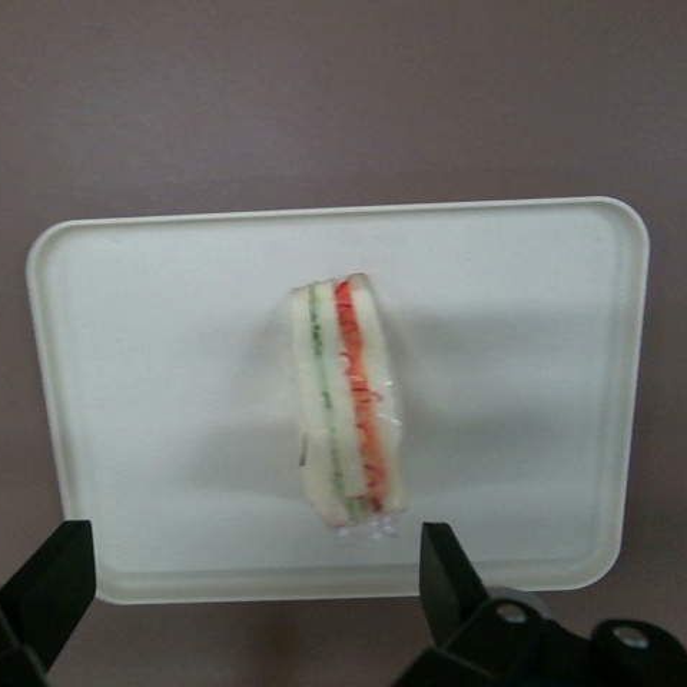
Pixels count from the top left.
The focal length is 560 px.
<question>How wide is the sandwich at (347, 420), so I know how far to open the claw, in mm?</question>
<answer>55mm</answer>
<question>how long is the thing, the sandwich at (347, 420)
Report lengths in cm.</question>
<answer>14.3cm</answer>
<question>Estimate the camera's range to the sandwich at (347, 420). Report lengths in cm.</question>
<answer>30.3cm</answer>
